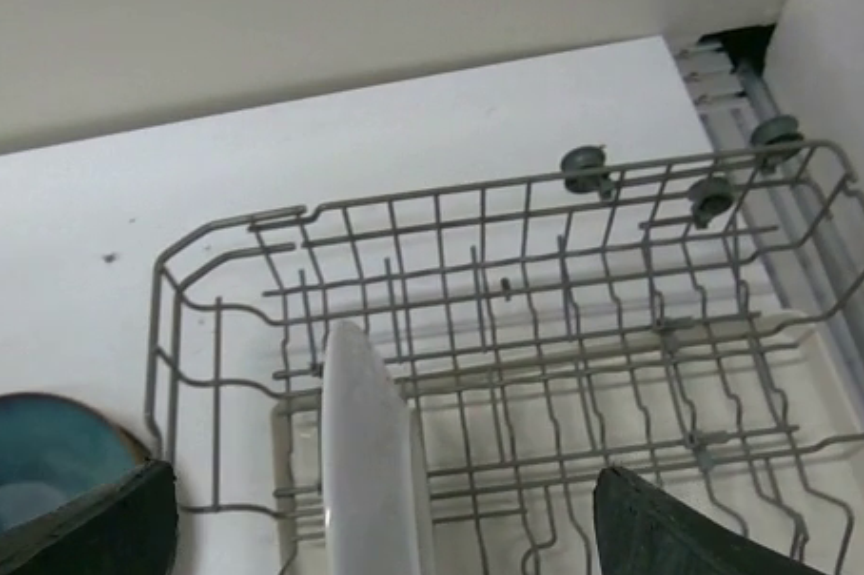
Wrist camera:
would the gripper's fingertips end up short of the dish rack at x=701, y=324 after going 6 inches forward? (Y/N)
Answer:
Y
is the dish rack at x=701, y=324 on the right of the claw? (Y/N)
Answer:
Y
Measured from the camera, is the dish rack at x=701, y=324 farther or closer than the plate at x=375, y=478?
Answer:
Farther
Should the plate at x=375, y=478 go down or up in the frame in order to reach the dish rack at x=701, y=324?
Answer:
Up
